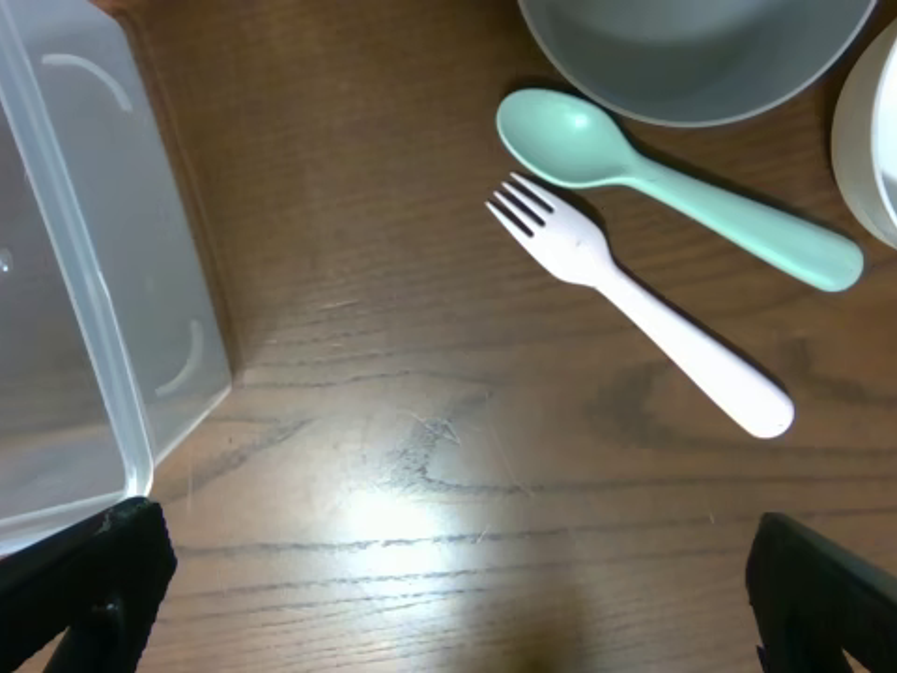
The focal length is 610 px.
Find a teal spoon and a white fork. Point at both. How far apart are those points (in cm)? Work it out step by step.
Teal spoon: at (561, 137), depth ≈ 23.5 cm
White fork: at (557, 234), depth ≈ 24.4 cm
Offset across the image ≈ 3.6 cm
Depth offset = 24.4 − 23.5 = 0.9 cm
Total distance = √(offset across the image² + depth offset²) = √(3.6² + 0.9²) = 3.7 cm
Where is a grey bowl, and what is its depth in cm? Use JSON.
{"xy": [683, 62], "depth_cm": 23.5}
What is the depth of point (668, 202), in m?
0.242
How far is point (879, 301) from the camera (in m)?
0.251
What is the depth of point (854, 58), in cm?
23.2
